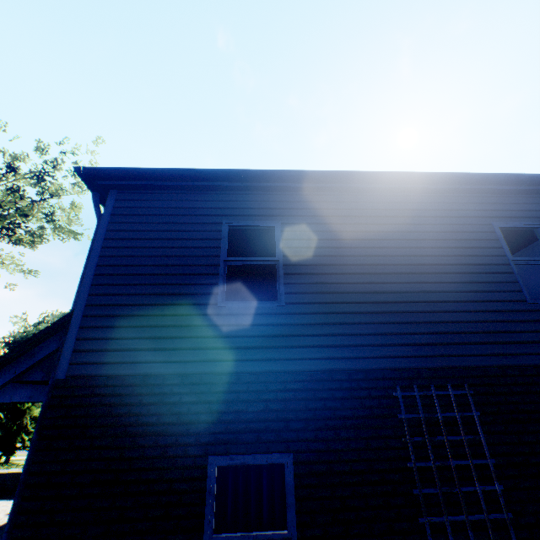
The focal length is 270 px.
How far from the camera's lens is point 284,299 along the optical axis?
4242 millimetres

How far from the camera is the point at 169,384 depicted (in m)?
3.65

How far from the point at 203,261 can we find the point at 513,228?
5.77 metres

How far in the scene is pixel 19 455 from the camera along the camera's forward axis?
27.9m

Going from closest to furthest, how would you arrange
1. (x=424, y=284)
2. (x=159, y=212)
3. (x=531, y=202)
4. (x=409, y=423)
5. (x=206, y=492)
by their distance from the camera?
(x=206, y=492) < (x=409, y=423) < (x=424, y=284) < (x=159, y=212) < (x=531, y=202)

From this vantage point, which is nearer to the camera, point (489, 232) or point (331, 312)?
point (331, 312)

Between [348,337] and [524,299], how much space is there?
121 inches

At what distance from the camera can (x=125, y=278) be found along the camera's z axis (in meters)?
4.27

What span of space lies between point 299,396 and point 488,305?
3410 mm

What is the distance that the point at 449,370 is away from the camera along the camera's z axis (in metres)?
3.89

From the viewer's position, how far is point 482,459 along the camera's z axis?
135 inches

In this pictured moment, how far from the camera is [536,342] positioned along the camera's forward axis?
4.13 meters

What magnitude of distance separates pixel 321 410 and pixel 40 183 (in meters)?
22.6

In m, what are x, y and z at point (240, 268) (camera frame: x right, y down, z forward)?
(-0.90, -0.04, 8.09)

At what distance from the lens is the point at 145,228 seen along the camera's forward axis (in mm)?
4688

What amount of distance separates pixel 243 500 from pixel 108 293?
11.3 ft

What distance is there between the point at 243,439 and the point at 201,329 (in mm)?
1541

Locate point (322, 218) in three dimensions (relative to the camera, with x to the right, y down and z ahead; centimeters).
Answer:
(97, -95, 495)

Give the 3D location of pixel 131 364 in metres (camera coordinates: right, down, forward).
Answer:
(-1.92, 1.30, 3.73)

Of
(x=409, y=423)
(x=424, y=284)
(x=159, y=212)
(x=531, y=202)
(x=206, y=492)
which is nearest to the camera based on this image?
(x=206, y=492)

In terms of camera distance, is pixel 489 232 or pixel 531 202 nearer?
pixel 489 232

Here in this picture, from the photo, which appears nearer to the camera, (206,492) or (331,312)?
(206,492)

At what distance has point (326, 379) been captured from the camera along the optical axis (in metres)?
3.76
